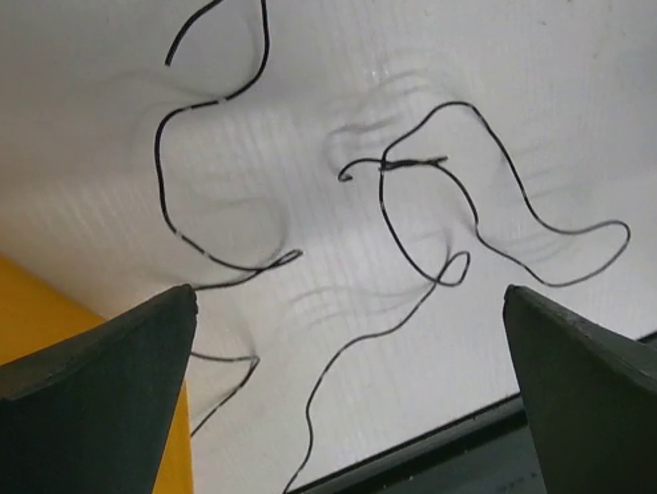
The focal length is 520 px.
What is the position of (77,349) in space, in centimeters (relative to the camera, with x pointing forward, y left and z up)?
(9.9, 4.6, -1.9)

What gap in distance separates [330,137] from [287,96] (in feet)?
0.074

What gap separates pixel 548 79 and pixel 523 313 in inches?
4.56

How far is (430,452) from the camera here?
1.087 feet

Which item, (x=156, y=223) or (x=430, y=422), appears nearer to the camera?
(x=156, y=223)

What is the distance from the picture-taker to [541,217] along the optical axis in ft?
0.804

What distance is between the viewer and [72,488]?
0.088 meters

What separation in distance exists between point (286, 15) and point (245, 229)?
0.079 meters

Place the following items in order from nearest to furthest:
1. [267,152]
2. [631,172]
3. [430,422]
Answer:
[267,152] < [631,172] < [430,422]

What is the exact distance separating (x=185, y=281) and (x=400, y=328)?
109 mm

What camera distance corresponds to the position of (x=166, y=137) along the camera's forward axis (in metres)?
0.174

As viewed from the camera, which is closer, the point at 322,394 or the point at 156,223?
the point at 156,223

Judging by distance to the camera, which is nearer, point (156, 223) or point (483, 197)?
point (156, 223)

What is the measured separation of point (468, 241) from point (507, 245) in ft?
0.077

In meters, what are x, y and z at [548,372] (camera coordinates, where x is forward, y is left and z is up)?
(0.115, -0.049, -0.028)

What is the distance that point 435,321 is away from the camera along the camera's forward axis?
26.4 centimetres

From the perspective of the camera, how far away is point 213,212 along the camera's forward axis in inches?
7.65

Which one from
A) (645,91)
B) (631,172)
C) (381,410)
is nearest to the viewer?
(645,91)

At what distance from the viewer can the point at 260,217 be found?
0.201 meters

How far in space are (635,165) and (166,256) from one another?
0.218 meters

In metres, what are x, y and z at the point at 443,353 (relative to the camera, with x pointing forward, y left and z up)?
(0.280, -0.062, -0.057)

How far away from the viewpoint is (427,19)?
17.6 cm

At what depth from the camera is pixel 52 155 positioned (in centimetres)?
16.7
